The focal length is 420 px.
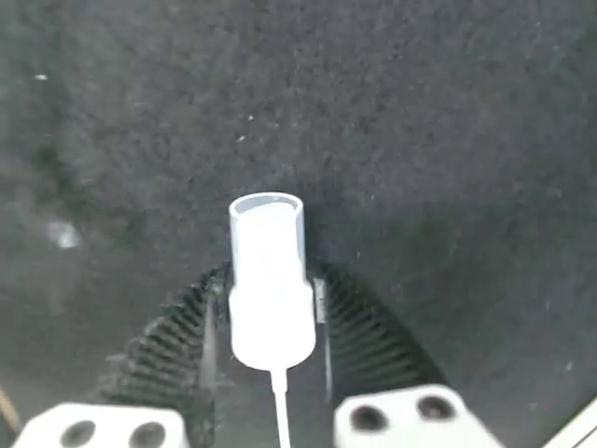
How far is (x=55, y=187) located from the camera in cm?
11.9

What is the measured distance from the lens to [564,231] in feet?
0.40

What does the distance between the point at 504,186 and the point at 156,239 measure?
10.1cm

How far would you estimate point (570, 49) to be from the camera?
0.10 metres

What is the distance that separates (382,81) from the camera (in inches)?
4.14

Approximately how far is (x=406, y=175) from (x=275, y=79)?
4.3cm

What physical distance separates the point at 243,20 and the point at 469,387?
14.0cm

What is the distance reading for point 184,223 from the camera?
0.12 metres

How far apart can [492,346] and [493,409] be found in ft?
0.10

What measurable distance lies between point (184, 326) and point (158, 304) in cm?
4.0

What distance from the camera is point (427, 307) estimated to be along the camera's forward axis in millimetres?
136

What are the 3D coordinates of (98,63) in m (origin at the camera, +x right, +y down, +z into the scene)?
(-0.047, -0.038, 0.104)

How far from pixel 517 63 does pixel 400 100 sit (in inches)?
1.12

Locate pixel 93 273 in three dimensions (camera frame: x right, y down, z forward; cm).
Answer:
(-6.2, 1.7, 13.2)

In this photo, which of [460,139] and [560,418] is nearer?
[460,139]

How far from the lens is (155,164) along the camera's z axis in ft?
0.38

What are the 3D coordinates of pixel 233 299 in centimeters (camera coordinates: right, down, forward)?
(-1.6, 2.2, 11.6)

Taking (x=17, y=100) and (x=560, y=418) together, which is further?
(x=560, y=418)

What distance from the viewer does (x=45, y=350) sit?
148mm

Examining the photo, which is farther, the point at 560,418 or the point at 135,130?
the point at 560,418

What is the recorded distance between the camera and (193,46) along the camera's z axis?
102 mm
